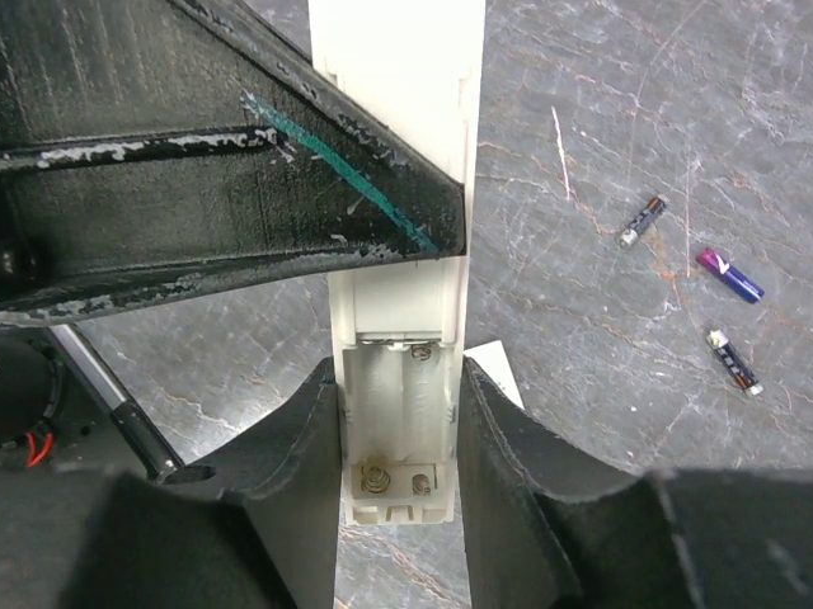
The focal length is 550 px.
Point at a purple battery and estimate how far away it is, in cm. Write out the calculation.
Location: (710, 259)
Edges: (701, 252), (759, 299)
Size in the image = √((759 - 701)² + (299 - 252)²) = 75 px
True size ≈ 4.3 cm
Depth = focal length · true size / size in the image = 550 · 4.3 / 75 = 31.5 cm
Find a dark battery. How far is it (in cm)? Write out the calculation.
Location: (717, 339)
Edges: (711, 331), (756, 394)
Size in the image = √((756 - 711)² + (394 - 331)²) = 77 px
True size ≈ 4.4 cm
Depth = focal length · true size / size in the image = 550 · 4.4 / 77 = 31.4 cm
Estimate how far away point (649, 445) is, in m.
0.321
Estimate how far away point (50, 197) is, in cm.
8.7
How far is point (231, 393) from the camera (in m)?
0.337
